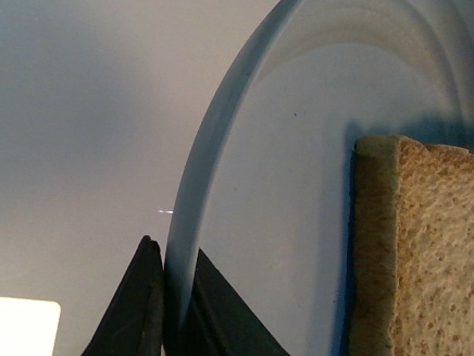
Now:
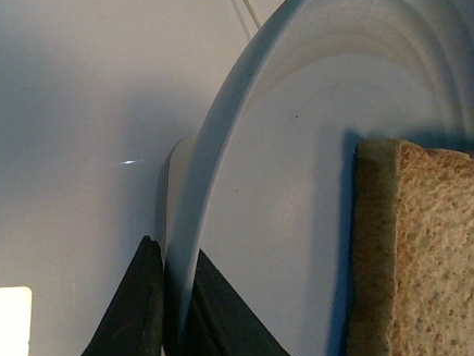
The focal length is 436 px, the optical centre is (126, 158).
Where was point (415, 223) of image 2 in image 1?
moved
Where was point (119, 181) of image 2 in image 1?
hidden
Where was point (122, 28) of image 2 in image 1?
[217, 81]
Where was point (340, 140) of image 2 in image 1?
moved
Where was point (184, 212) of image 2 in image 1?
on the gripper
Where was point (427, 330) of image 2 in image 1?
moved
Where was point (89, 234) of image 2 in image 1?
hidden
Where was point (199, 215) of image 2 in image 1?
on the gripper
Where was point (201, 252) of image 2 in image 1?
on the gripper
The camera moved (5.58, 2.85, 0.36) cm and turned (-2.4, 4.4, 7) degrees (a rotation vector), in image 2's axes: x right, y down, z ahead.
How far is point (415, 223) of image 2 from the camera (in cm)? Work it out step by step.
In image 1: it moved, so can't triangulate
Depth by eye ~ 14.1 cm
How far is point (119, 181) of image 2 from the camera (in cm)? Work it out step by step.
In image 1: hidden, so can't triangulate
Depth by eye ~ 43.9 cm
